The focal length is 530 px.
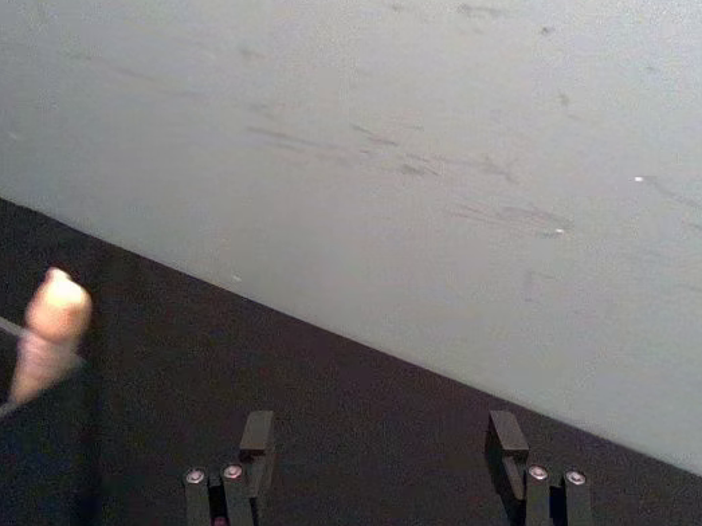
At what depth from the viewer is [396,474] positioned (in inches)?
13.85

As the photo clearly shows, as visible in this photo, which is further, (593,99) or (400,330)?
(400,330)

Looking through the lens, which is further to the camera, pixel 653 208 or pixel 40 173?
pixel 40 173

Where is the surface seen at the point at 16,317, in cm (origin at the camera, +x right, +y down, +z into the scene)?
(-25.9, 4.2, 41.0)

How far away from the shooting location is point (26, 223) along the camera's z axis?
0.545 meters

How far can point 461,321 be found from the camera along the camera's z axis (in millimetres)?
446

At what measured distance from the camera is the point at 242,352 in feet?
1.415

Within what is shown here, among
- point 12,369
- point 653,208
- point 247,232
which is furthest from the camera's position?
point 247,232

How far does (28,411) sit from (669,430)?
439 mm

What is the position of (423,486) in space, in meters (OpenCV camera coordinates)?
(0.048, 0.148, 0.348)

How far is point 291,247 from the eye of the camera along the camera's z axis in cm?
48.1

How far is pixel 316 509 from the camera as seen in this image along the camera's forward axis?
1.035 ft

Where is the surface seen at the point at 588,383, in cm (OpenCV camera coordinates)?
(19.3, 9.7, 42.5)

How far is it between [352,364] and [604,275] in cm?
21.1

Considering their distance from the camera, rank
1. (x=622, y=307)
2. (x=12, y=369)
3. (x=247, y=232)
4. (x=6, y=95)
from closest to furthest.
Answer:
1. (x=12, y=369)
2. (x=622, y=307)
3. (x=247, y=232)
4. (x=6, y=95)

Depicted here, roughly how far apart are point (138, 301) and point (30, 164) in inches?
9.22

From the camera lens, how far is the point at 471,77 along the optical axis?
377 millimetres

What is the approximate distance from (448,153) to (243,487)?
32.1 centimetres

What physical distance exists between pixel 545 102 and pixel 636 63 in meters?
0.060

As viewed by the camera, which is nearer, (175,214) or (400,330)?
(400,330)

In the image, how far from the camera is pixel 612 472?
393 mm

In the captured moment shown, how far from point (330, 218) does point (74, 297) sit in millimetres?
291

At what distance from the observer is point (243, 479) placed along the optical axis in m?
0.135
